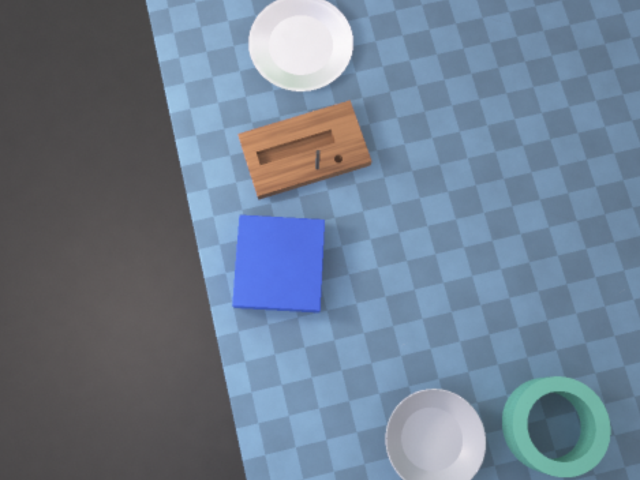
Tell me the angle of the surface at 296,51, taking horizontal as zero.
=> 0°
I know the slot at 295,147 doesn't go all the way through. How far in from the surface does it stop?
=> 1.1 centimeters
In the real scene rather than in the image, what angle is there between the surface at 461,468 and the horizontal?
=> 48°
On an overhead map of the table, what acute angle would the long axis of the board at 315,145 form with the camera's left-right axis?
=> 18°
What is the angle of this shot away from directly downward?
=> 12°
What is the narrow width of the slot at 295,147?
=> 1.8 centimeters
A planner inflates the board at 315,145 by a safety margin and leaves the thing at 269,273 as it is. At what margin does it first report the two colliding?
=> 2.6 centimeters
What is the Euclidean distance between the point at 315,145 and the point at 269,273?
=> 17.6 centimeters
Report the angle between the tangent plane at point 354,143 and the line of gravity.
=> 90°
